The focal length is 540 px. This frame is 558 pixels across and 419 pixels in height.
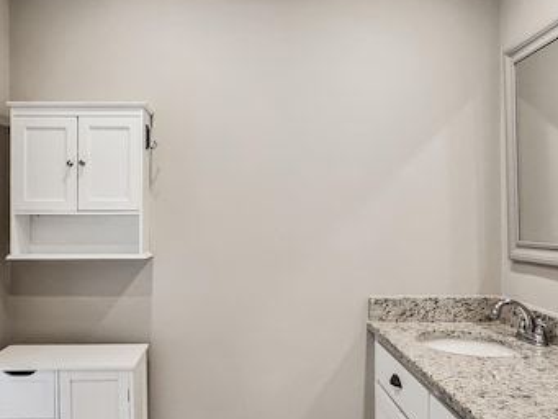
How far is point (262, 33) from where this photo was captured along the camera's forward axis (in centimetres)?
243

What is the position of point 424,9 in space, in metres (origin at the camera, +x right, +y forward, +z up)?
(0.65, 2.48, 0.90)

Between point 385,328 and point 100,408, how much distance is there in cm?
119

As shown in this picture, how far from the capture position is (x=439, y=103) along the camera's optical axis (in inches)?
97.0

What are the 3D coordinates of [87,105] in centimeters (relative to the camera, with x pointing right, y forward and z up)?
(-77, 214, 42)

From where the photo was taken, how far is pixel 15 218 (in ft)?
7.05

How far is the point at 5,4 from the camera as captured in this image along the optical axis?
2.33m

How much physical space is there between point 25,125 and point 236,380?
142cm

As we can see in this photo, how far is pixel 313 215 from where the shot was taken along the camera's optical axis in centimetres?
243

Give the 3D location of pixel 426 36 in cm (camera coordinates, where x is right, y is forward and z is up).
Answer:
(66, 247, 77)

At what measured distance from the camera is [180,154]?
2.39 meters

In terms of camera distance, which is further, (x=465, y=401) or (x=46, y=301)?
(x=46, y=301)

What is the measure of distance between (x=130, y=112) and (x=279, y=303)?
3.44 feet

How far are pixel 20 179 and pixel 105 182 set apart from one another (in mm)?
344

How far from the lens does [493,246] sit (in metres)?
2.48

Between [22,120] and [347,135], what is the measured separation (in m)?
1.38

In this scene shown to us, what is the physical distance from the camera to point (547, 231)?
207 cm

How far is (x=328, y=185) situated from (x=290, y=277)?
1.46 ft

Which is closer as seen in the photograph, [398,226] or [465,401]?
[465,401]

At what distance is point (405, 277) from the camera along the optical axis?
2.45m
